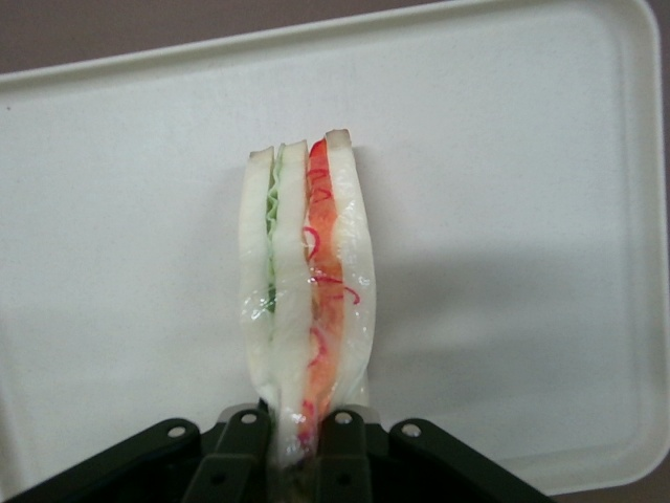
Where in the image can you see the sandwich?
[304,283]

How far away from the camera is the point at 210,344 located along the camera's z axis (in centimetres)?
22.5

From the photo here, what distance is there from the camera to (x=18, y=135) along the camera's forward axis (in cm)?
20.9

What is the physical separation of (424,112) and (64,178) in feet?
0.627

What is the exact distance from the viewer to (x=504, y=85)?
0.206 m

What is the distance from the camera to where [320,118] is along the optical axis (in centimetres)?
20.8

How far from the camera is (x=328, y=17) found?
204 mm

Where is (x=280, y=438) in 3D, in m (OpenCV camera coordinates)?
(-0.017, 0.052, 0.116)

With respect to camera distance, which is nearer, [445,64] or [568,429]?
[445,64]

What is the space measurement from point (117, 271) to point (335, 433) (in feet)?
0.545

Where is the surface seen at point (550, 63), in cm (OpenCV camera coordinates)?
(10.8, -9.8, 20.4)

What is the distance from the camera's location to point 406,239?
21.6 cm

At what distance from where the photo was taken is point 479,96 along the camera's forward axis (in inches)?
8.13

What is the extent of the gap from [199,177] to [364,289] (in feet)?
0.404

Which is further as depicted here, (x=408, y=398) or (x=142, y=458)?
(x=408, y=398)

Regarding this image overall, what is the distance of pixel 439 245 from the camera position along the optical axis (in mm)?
216

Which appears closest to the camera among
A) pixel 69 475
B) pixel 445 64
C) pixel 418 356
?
pixel 69 475

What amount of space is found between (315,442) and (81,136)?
0.196 m
